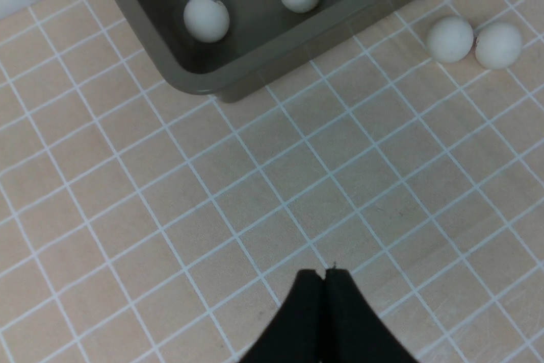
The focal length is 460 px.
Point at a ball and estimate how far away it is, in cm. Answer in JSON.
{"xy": [450, 36], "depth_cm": 39.3}
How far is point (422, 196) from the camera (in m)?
0.389
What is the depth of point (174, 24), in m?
0.431
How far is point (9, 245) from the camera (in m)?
0.377
